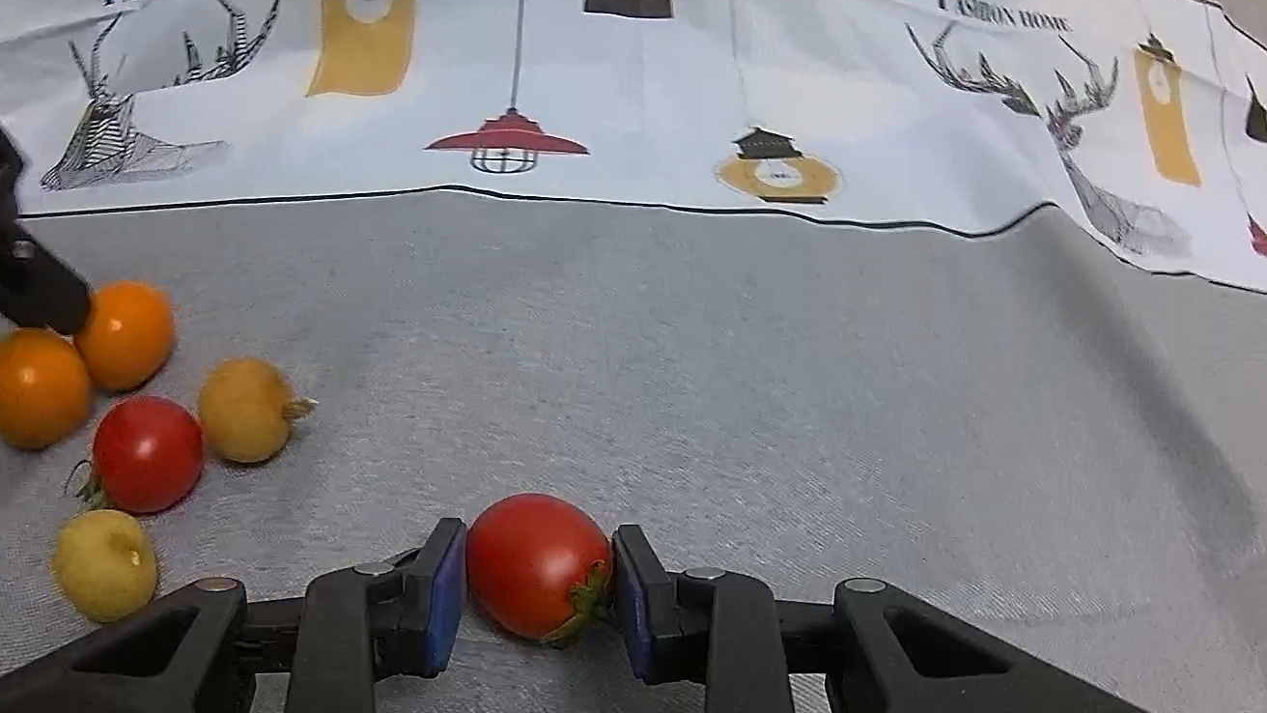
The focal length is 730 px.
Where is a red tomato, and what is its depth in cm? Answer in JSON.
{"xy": [535, 565], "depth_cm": 13.0}
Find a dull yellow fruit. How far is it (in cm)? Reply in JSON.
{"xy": [247, 409], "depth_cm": 17.9}
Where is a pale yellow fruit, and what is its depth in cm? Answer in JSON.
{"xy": [105, 560], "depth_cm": 13.9}
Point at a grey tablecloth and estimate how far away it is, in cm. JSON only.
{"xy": [743, 380], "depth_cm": 21.5}
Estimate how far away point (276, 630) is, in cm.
8.9
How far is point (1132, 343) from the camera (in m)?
0.22
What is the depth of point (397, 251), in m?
0.27
